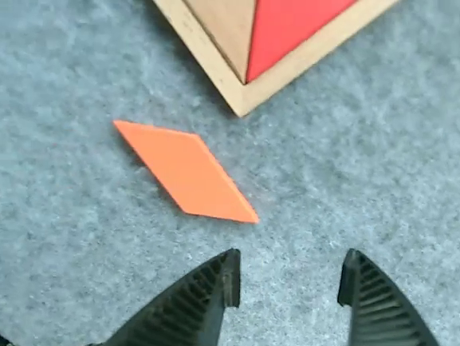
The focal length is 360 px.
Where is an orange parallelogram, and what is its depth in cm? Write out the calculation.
Position in the image: (185, 169)
Opposite edges: (164, 189), (210, 151)
Apparent size = sqrt((210 - 164)^2 + (189 - 151)^2) = 60 px
Physical size: about 2.6 cm
Depth = focal length * physical size / apparent size = 360 * 2.6 / 60 = 15.6 cm
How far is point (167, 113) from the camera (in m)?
0.158
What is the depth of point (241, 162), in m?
0.166
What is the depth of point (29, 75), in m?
0.150
